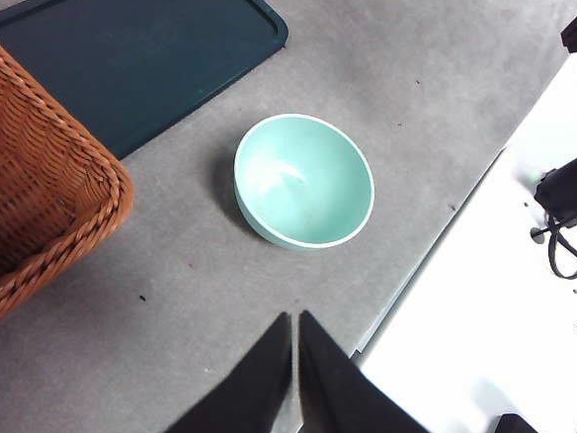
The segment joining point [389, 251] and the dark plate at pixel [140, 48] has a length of 30cm.
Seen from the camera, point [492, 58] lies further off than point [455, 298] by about 17cm.
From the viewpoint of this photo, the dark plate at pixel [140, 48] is 42cm away.
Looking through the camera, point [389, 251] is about 43cm away.
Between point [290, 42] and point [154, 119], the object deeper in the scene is point [290, 42].
